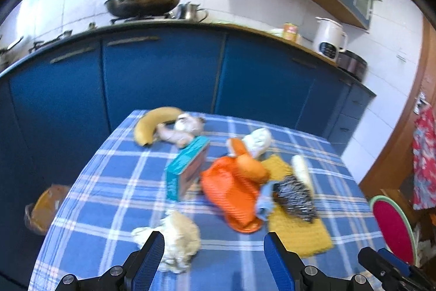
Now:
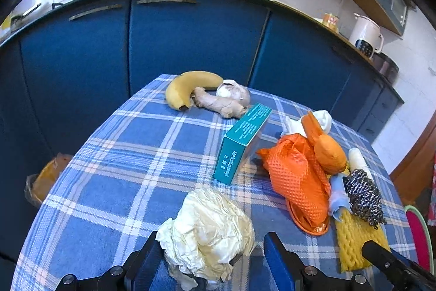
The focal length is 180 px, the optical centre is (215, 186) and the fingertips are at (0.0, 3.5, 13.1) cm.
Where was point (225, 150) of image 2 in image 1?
[168, 178]
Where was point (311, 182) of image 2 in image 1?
[237, 192]
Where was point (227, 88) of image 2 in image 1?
[181, 121]
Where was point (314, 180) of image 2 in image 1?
[241, 190]
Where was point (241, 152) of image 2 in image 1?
[178, 179]
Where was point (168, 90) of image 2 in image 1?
[135, 130]
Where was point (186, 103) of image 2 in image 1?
[149, 140]
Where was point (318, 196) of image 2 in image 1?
[246, 203]
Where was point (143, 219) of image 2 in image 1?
[120, 229]
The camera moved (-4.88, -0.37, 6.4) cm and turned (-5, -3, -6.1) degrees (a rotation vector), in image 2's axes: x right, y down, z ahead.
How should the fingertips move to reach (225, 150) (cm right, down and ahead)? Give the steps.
Match in image 1: (168, 178)
Lens distortion: small
Corrected for the turn = (168, 178) rotated by (5, 3, 6.1) degrees = (180, 158)
Disparity in x = 180 − 225 = -45 px
Pixels from centre = 180 − 215 = -35 px
Depth = (focal length × move right − pixels from centre × move ahead) / disparity = (180 × (-4.88) − (-35) × 6.4) / (-45) = (-878.4 − (-224)) / (-45) = -654.4 / (-45) = 14.5 cm
Right of the camera = (x − centre x) × depth / focal length = (225 − 215) × 14.5 / 180 = 0.8 cm
Down from the camera = (y − centre y) × depth / focal length = (150 − 186) × 14.5 / 180 = -2.9 cm
Offset = (right, down, depth) − fingertips = (0.8, -2.9, 14.5) − (0.0, 3.5, 13.1) = (0.8, -6.4, 1.4) cm
Is that point where the fingertips would close? no
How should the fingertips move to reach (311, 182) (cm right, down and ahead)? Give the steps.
Match in image 1: (237, 192)
Lens distortion: too large to triangulate
Estimated depth ≈ 14.3 cm
Right of the camera ≈ 8.5 cm
Down from the camera ≈ -0.4 cm
Offset = (right, down, depth) − fingertips = (8.5, -0.4, 14.3) − (0.0, 3.5, 13.1) = (8.5, -3.9, 1.2) cm
Is that point where the fingertips would close? no
